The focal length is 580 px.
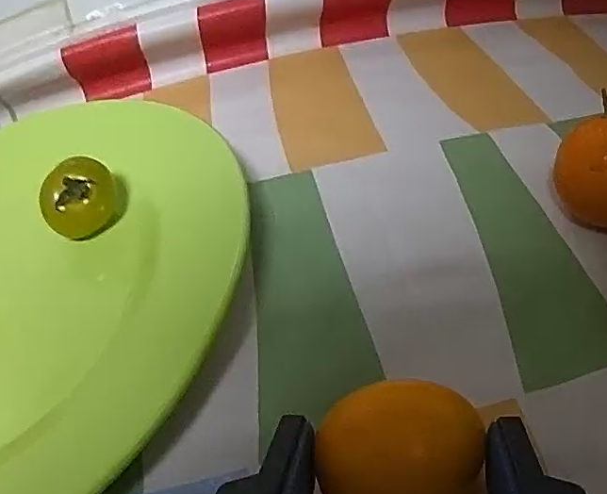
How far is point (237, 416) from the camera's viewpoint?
0.480ft

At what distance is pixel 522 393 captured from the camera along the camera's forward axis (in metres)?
0.14

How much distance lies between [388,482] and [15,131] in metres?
0.24

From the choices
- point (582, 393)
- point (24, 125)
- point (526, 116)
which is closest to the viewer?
point (582, 393)

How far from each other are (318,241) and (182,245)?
0.04 metres

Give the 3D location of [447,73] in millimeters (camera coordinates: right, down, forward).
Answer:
(66, -84, 261)

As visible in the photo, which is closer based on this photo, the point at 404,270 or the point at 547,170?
the point at 404,270

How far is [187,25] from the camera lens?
27.6 centimetres

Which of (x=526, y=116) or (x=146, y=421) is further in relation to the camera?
(x=526, y=116)

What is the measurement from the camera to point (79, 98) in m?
0.29

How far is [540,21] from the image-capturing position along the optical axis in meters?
0.30

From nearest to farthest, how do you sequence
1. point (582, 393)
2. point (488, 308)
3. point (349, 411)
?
point (349, 411)
point (582, 393)
point (488, 308)

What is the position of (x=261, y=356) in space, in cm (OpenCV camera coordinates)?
(-1.2, 3.0, 15.9)

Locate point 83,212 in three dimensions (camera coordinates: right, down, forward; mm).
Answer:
(-79, -13, 196)

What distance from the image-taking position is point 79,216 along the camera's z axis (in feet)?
0.64

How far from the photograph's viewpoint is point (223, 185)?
0.622ft

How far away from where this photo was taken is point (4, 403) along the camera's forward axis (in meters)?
0.16

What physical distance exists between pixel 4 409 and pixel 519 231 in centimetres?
17.3

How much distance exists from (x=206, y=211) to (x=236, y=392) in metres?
0.06

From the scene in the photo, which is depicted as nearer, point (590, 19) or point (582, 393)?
point (582, 393)

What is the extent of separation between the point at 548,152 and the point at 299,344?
0.404ft

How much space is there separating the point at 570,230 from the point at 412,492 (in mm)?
113

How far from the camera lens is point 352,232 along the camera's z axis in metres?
0.19
